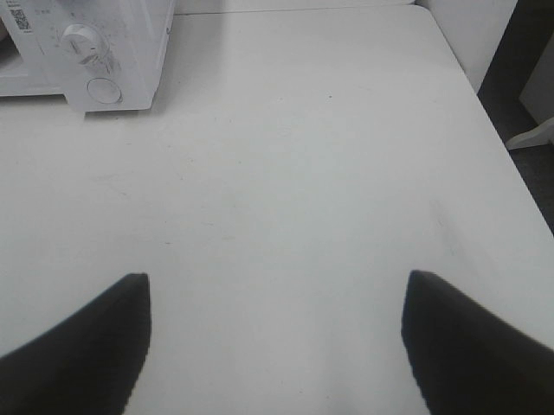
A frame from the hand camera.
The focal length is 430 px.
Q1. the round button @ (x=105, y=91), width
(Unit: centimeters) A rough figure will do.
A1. about 3 centimeters

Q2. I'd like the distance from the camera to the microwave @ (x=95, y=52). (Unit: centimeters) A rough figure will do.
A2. about 43 centimeters

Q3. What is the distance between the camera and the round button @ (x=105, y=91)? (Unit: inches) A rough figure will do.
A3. about 19 inches

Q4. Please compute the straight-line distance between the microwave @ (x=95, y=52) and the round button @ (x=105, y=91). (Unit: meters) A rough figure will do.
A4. about 0.06 meters

